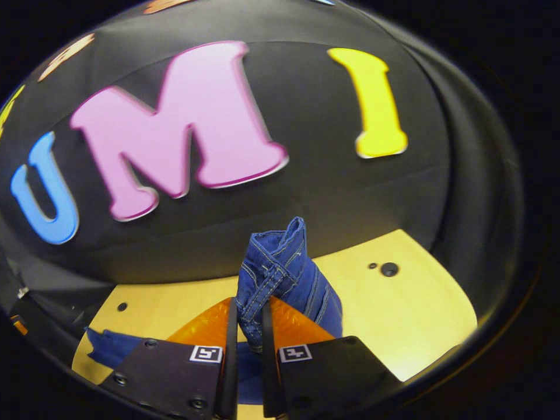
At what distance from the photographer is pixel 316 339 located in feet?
0.245

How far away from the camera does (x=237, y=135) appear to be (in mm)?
305

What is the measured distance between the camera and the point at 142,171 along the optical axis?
28.8 centimetres

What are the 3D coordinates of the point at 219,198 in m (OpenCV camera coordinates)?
(-0.120, -0.026, 0.360)

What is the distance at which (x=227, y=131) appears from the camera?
0.297m

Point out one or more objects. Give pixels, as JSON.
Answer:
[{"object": "jeans", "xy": [279, 262]}]

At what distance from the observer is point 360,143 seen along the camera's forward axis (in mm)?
357

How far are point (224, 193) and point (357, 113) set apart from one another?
0.339m

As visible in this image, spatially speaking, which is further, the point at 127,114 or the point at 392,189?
the point at 392,189

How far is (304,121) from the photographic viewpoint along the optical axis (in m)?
0.315

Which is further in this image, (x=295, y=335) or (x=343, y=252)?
(x=343, y=252)

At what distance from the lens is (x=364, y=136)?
13.78 inches

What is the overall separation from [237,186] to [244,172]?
3.3 cm

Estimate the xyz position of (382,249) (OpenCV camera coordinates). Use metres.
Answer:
(0.310, 0.128, 0.487)

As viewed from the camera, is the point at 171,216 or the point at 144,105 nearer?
the point at 144,105

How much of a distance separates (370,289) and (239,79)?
0.563 meters

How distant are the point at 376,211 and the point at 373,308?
0.291m

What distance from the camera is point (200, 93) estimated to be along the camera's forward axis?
0.831 feet
